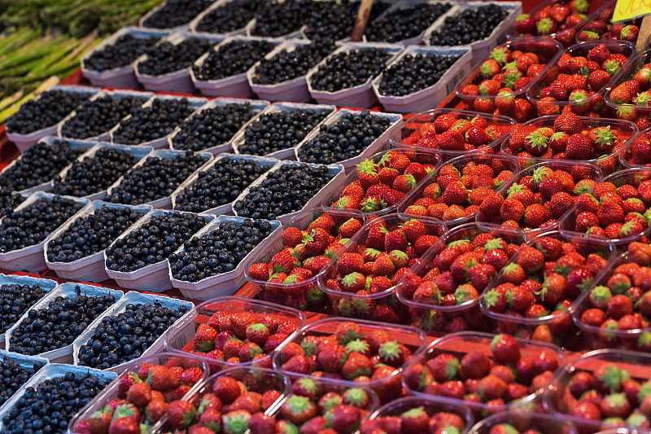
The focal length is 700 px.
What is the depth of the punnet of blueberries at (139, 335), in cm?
249.8
